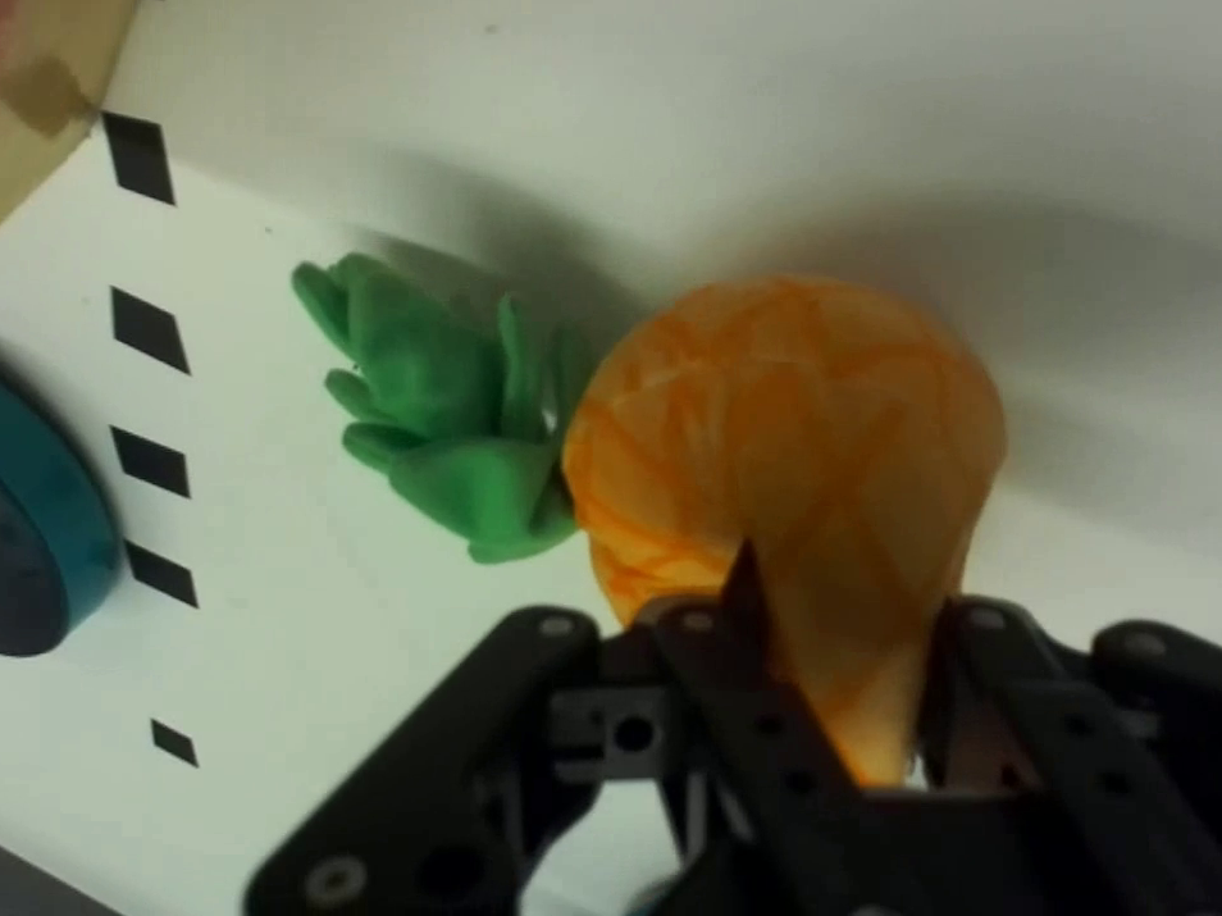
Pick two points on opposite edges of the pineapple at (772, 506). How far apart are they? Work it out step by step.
Physical span ≈ 6.7 cm
Endpoints: (566, 442), (963, 567)
Span in pixels = √((963 - 566)² + (567 - 442)²) = 416 px
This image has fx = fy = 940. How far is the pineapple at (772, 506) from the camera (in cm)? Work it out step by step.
Depth = focal length · physical span / span in pixels = 940 · 6.7 / 416 = 15.1 cm
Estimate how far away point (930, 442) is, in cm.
14.0
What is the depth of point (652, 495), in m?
0.148
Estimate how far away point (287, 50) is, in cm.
20.1
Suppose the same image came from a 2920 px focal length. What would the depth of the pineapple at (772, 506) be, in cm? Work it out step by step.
Depth = focal length · physical span / span in pixels = 2920 · 6.7 / 416 = 47.0 cm
